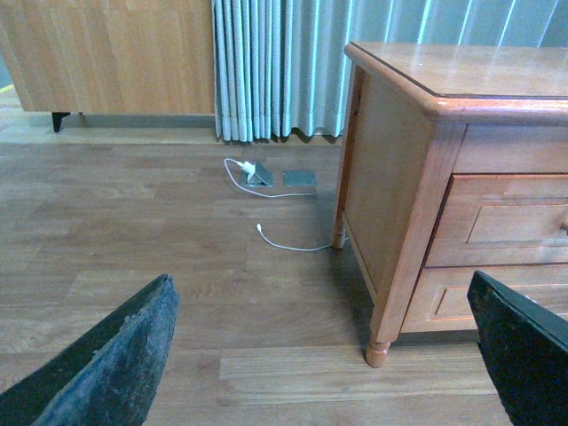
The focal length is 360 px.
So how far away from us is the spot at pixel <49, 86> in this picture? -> 1456 millimeters
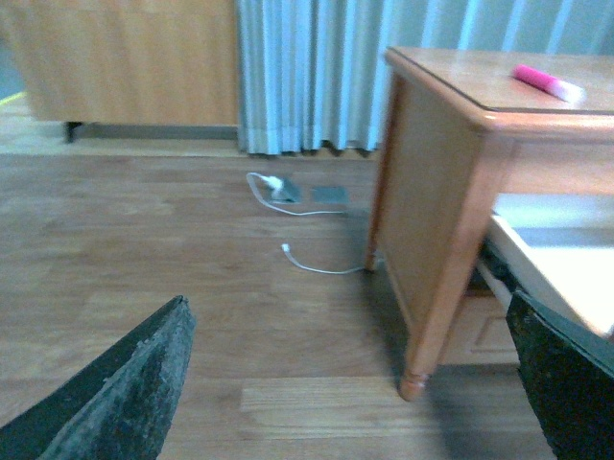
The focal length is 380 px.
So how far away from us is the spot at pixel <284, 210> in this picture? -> 1219 millimeters
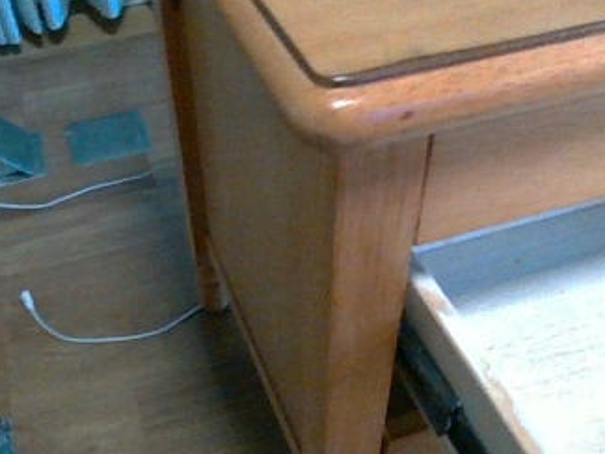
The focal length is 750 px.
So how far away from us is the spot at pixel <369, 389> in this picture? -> 383 millimeters
